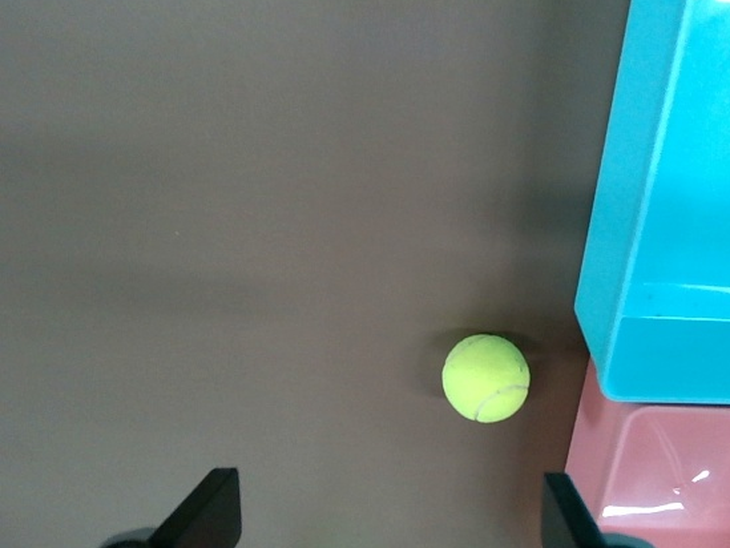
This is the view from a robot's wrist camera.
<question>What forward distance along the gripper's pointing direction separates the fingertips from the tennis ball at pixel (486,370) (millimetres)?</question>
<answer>Still 224 millimetres.</answer>
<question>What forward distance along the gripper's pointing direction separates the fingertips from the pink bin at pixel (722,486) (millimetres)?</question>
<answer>Still 302 millimetres.</answer>
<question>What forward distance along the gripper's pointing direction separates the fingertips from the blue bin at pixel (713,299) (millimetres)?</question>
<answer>Still 250 millimetres.</answer>
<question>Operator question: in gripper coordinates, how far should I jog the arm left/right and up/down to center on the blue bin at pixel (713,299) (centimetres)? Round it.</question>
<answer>Aligning the claw with the blue bin at pixel (713,299) in the end effector's frame takes 24 centimetres to the right and 3 centimetres up.</answer>
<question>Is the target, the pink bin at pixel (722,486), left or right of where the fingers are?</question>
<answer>Right for the pink bin at pixel (722,486).</answer>
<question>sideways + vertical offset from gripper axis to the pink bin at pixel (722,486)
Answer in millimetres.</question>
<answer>The alignment correction needed for the pink bin at pixel (722,486) in the gripper's own frame is 293 millimetres to the right and 157 millimetres down.</answer>
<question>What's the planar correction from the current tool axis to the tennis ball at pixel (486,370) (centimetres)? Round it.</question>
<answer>The gripper should go 6 centimetres to the right and 2 centimetres down.</answer>
